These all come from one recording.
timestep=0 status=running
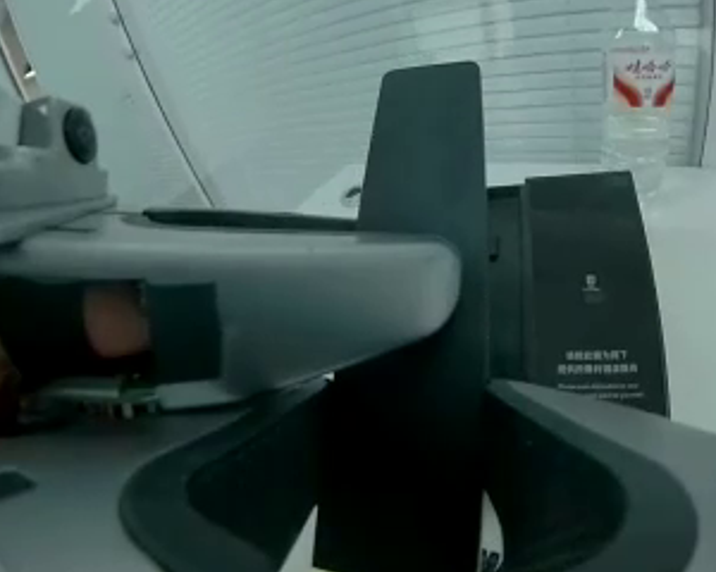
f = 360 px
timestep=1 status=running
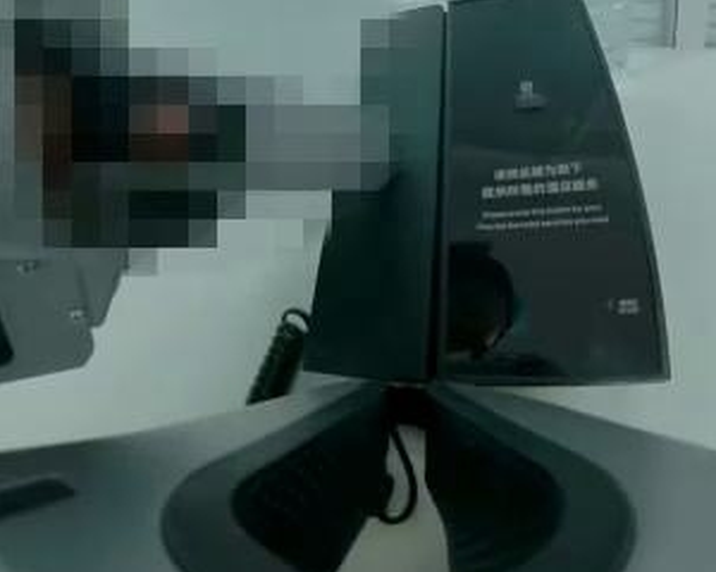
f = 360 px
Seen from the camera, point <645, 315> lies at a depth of 3.4 inches.
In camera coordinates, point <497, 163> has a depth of 4.7 inches.
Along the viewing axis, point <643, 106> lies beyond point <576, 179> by 3.8 inches.
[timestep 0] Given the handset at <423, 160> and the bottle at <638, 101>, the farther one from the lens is the bottle.
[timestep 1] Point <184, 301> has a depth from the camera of 12.1 inches.
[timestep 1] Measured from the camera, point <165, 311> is 12.3 inches away.
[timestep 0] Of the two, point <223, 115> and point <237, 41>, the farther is point <223, 115>.
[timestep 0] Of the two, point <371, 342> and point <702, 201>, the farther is point <702, 201>.
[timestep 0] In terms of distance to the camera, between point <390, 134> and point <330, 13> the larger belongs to point <330, 13>.
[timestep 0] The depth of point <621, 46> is 7.3 inches.
